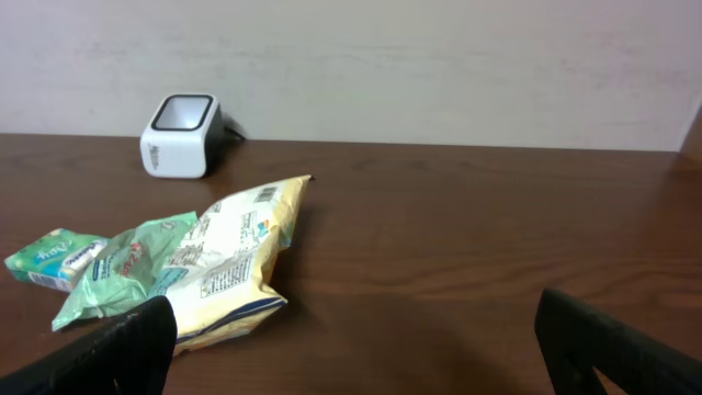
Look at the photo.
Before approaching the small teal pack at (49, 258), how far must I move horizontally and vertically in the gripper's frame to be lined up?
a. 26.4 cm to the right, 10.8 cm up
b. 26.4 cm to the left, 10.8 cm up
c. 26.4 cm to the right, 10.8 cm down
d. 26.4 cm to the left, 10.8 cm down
d.
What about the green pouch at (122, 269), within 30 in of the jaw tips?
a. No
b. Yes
b.
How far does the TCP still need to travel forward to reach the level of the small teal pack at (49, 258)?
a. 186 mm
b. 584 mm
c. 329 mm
a.
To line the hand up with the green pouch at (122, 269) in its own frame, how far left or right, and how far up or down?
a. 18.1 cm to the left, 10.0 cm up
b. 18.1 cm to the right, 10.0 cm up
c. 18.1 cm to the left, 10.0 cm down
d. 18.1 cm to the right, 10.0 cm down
c.
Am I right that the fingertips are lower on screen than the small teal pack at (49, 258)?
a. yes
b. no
a.
